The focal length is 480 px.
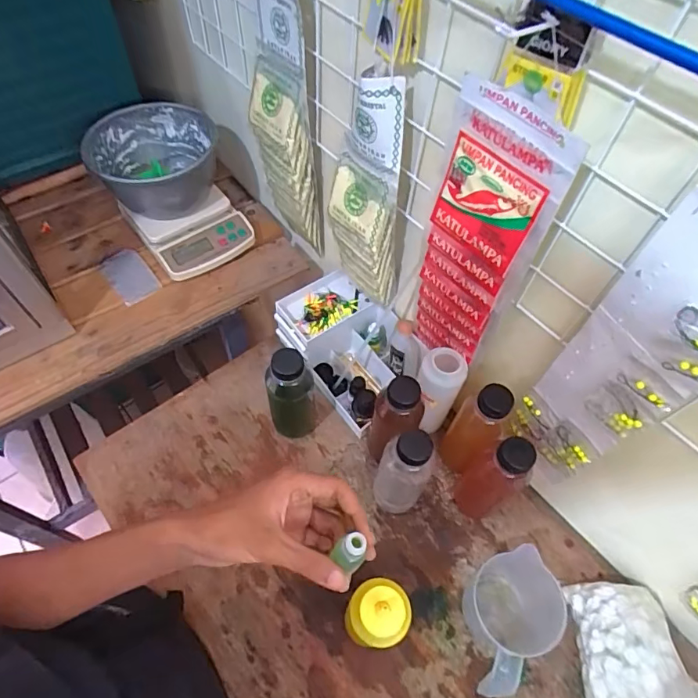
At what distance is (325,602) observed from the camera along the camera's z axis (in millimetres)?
620

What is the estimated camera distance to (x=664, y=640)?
1.791 ft

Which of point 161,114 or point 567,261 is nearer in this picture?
point 567,261

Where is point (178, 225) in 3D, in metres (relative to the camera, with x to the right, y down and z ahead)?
(-0.280, -0.202, 0.787)

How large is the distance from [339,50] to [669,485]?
1.922 feet

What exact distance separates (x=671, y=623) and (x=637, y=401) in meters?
0.39

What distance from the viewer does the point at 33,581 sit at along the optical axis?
365 mm

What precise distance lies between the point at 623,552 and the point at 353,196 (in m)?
0.59

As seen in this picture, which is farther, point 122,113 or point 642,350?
point 122,113

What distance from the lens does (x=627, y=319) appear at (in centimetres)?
40.3

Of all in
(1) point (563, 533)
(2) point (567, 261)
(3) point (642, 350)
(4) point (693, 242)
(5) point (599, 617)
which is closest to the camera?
(4) point (693, 242)

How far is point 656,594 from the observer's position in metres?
0.62

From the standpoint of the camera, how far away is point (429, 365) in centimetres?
62.1

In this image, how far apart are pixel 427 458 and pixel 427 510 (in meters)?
0.18

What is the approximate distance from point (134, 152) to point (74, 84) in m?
0.13

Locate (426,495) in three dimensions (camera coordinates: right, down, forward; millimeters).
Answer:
(113, 214, 700)

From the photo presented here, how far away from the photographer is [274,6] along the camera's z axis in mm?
575

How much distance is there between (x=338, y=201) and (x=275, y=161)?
0.486 feet

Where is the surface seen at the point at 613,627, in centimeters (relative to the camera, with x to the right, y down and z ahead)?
(30.5, 32.2, 55.5)

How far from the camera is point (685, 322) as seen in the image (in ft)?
1.18

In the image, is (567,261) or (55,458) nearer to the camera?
(567,261)

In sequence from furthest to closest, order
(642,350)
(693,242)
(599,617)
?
(599,617) → (642,350) → (693,242)

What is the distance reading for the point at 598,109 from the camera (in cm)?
35.6
